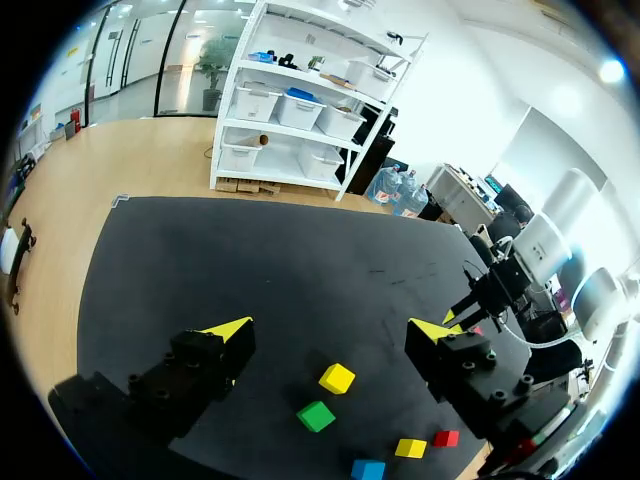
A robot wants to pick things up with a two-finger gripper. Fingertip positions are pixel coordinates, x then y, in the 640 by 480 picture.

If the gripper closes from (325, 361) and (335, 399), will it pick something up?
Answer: Yes

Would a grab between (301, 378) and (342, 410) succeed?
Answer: No

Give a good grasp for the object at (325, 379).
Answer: [[317, 369], [349, 389]]

